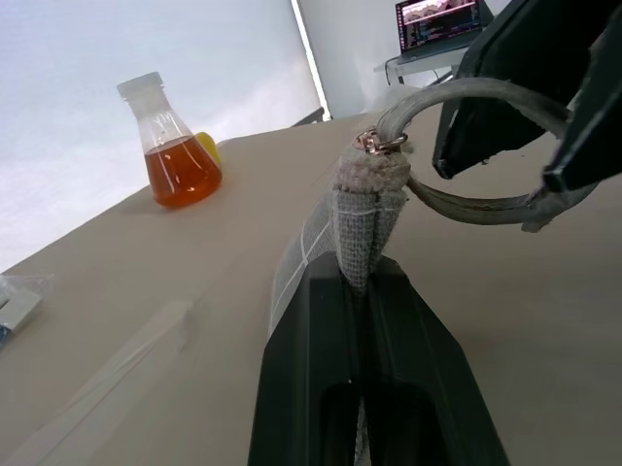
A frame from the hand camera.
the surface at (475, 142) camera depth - 5 in.
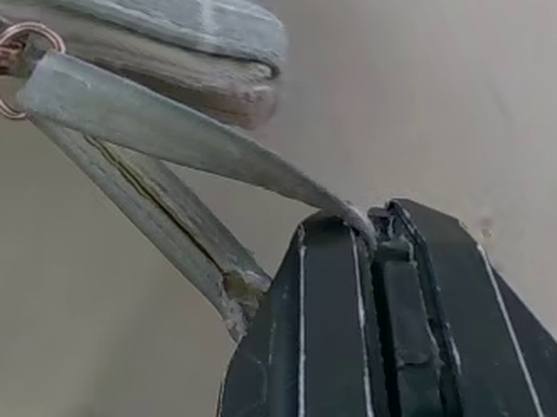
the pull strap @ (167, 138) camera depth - 3 in.
